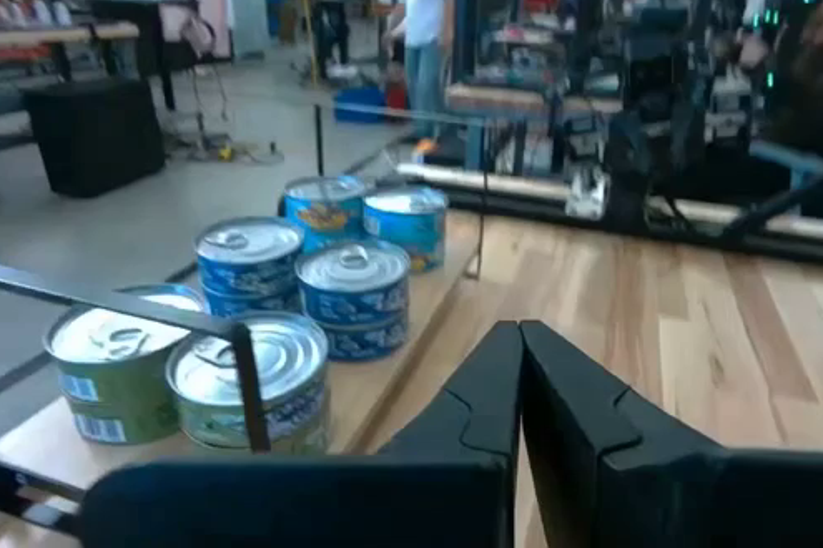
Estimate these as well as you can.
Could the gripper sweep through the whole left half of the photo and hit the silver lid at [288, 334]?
yes
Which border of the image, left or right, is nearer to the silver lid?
left
